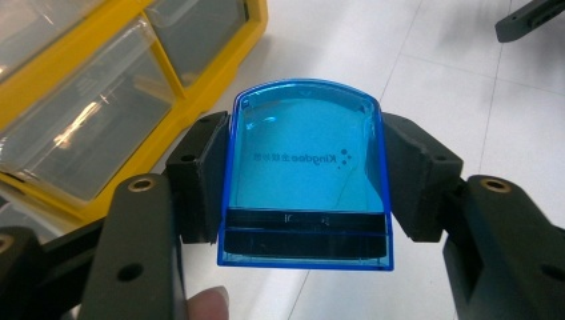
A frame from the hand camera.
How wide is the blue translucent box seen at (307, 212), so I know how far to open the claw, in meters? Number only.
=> 0.052
